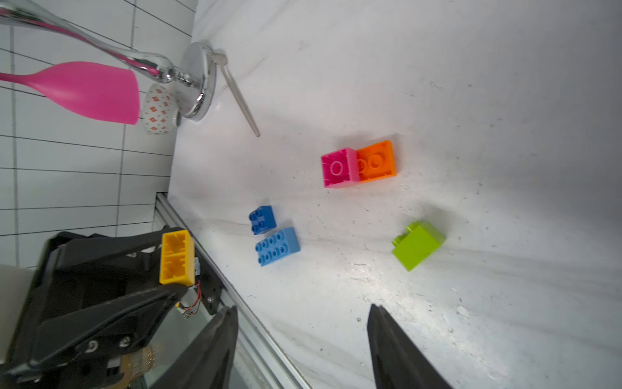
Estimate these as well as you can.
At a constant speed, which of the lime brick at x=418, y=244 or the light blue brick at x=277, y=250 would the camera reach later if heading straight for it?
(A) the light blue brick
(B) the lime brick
(A)
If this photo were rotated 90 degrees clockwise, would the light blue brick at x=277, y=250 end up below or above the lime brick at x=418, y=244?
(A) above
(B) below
(A)
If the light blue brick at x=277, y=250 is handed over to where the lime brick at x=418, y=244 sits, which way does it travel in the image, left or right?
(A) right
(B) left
(A)
